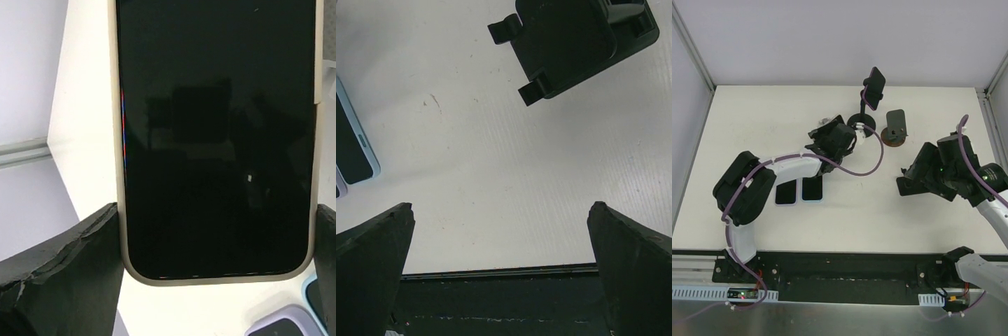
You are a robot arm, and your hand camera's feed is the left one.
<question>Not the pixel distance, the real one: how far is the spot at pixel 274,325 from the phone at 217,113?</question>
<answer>approx 18.0 cm</answer>
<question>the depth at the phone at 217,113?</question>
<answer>The phone at 217,113 sits about 11.4 cm away.</answer>
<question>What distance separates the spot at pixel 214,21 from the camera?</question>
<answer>Roughly 10.7 cm.</answer>
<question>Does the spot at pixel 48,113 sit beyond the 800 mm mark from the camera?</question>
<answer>nope</answer>
